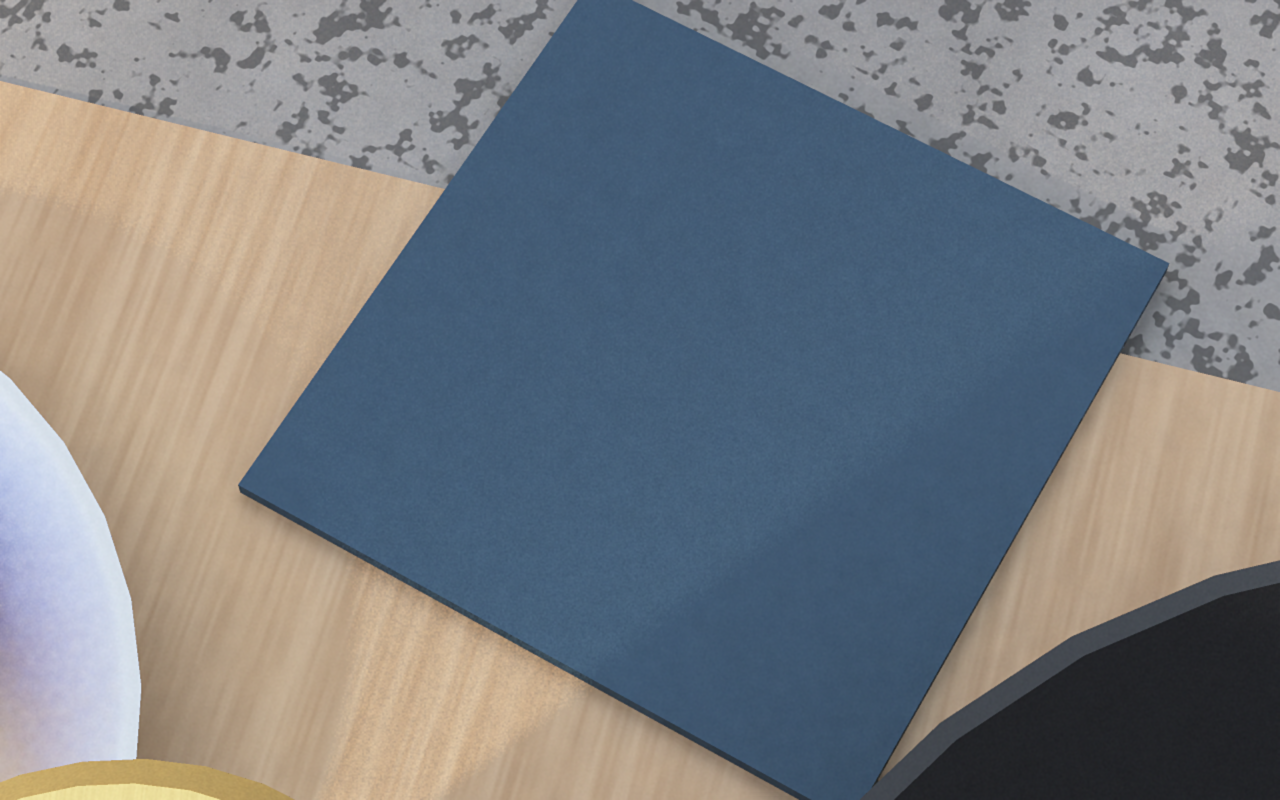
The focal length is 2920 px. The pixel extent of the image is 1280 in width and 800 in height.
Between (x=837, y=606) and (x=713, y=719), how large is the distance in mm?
25

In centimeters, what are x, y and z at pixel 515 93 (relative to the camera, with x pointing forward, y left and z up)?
(45.9, 2.0, 4.8)

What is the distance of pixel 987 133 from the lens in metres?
0.461

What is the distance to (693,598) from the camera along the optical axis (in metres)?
0.422

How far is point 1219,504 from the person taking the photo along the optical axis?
432 millimetres

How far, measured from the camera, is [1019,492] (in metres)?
0.430

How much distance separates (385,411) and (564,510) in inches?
1.23

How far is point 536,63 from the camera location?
0.462 m

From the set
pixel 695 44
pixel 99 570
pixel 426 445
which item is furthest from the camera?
pixel 695 44

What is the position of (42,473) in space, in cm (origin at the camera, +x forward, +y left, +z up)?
(41.1, 8.4, -1.0)

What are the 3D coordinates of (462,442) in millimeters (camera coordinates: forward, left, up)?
(433, 26, -6)

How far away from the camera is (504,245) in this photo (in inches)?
17.61

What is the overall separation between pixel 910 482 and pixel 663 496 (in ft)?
0.120

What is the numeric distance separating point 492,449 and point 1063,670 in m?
0.100

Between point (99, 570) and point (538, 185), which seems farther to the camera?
point (538, 185)

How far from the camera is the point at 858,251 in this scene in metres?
0.447

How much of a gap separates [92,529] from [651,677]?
0.267ft

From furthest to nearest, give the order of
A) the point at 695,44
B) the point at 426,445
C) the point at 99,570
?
the point at 695,44 → the point at 426,445 → the point at 99,570

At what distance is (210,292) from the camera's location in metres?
0.447

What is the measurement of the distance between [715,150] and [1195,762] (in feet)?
0.410

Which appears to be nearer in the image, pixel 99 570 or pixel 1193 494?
pixel 99 570

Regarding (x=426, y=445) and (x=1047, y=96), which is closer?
(x=426, y=445)

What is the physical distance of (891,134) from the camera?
45.6 cm
